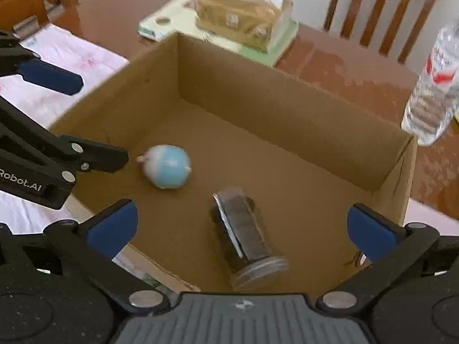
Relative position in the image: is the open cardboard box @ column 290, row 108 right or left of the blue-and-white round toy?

Right.

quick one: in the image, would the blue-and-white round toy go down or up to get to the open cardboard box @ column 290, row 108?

Up.

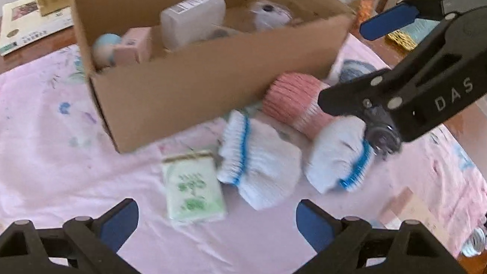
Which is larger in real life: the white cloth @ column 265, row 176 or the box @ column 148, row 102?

The box.

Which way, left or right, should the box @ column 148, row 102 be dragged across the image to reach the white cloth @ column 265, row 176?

Right.

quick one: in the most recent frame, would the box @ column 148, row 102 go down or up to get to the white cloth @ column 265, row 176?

Down.

